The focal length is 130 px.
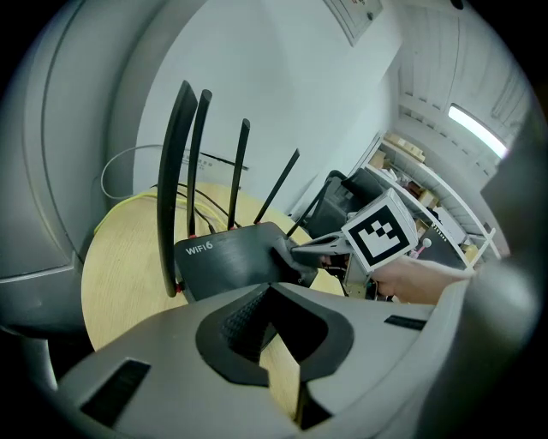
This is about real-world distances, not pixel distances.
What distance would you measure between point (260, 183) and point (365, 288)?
57.7 centimetres

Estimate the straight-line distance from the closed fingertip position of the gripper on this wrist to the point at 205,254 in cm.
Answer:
12.0

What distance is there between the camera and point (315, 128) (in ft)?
1.866

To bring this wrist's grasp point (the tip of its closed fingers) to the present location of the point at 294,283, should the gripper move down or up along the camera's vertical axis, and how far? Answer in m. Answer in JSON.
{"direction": "down", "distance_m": 0.068}

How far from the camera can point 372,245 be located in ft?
0.390

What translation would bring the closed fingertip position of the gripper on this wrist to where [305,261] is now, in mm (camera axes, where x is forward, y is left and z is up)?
(109, -51, -29)

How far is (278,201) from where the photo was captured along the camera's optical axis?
2.664ft

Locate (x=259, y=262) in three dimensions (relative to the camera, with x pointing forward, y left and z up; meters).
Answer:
(0.213, 0.021, -0.081)

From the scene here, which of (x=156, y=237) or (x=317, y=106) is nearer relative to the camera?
(x=156, y=237)

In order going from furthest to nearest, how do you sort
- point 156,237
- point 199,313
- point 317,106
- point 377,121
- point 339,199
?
point 377,121 > point 339,199 > point 317,106 > point 156,237 > point 199,313

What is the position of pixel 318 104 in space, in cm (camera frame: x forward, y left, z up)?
(46.7, -21.2, 51.5)

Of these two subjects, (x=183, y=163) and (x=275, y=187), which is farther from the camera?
(x=183, y=163)

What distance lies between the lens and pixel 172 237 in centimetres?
8.8

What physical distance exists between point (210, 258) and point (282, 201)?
0.707 m

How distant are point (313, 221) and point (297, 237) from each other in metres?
0.473

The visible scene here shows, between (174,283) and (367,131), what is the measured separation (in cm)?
184.0

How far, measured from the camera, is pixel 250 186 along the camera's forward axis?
1.965ft

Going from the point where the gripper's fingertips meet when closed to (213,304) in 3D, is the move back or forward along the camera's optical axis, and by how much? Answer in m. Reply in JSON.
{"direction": "back", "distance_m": 0.043}

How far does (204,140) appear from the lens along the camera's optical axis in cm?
35.4

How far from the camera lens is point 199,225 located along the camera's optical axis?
0.851 ft

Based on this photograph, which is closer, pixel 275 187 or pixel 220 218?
pixel 275 187

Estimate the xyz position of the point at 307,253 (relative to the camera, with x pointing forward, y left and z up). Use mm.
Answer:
(206, -59, -63)

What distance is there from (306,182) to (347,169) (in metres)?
0.969

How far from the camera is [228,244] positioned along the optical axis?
0.678 feet

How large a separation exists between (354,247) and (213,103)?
1.591ft

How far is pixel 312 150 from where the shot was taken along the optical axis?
67.8 cm

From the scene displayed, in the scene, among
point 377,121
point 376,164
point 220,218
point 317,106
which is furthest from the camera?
point 376,164
